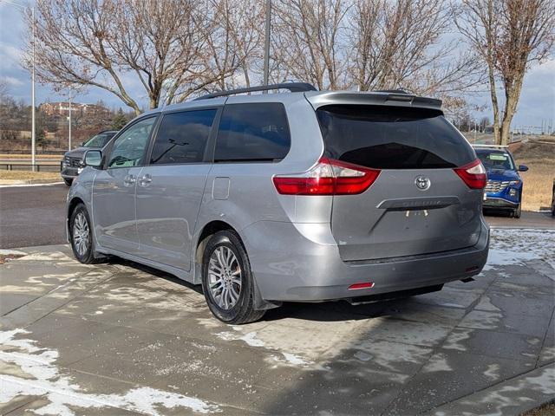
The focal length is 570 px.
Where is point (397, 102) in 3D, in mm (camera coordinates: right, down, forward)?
(948, -832, 4527)

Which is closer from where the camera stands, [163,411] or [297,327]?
[163,411]

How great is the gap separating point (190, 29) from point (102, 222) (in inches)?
608

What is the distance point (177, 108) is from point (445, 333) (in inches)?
130

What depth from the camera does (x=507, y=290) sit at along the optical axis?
6.04 metres

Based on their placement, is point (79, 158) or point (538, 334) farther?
point (79, 158)

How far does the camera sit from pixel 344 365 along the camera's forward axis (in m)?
3.99

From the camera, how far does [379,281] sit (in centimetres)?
424

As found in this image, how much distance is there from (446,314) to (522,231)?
581 centimetres

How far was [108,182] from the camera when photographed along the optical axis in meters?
6.49

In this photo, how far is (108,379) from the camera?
3777 millimetres

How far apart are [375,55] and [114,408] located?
16.3 meters

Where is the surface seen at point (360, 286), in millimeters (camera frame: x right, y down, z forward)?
(604, 573, 4184)

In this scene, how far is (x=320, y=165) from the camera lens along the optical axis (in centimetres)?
405

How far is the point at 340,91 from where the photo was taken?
4.45 meters

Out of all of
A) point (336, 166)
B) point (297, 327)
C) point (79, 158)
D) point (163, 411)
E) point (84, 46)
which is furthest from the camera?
point (84, 46)

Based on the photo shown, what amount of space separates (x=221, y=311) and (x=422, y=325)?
172 centimetres

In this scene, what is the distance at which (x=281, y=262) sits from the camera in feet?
13.8

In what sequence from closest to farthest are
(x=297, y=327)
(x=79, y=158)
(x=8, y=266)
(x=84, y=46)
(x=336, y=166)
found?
1. (x=336, y=166)
2. (x=297, y=327)
3. (x=8, y=266)
4. (x=79, y=158)
5. (x=84, y=46)

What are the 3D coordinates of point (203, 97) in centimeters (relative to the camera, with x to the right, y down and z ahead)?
(-74, -111, 575)

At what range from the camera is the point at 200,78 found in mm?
21609

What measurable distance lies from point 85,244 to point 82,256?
0.18m

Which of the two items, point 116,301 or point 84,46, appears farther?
point 84,46
